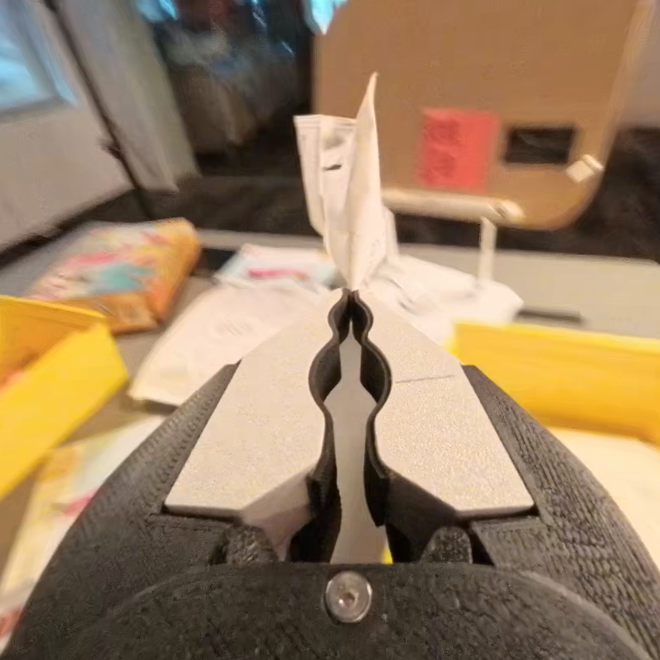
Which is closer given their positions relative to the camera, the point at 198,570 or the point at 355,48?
the point at 198,570

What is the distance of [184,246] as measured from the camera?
75.9 cm

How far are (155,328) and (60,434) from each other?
0.201 meters

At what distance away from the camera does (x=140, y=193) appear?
1.094 metres

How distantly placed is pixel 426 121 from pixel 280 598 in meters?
0.494

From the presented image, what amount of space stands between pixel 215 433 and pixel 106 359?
0.495 m

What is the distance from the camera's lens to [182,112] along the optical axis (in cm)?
362.1

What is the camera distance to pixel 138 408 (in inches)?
19.62

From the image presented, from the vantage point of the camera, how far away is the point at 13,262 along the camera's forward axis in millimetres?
2665

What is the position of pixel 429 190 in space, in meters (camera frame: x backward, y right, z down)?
(-0.467, 0.122, -0.172)

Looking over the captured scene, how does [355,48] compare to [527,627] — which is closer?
[527,627]

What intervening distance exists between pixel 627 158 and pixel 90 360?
134.91 inches

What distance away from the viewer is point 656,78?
9.498 ft

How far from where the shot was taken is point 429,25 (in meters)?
0.407

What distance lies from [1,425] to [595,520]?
513mm

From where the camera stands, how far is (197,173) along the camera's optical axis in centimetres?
377.1

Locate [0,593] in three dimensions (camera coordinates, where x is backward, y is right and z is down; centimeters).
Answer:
(-35.4, -28.1, 22.5)

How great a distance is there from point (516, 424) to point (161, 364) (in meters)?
0.504

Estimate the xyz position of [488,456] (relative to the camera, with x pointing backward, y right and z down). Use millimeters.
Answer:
(-72, 30, 24)

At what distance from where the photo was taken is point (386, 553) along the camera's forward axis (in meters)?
0.322
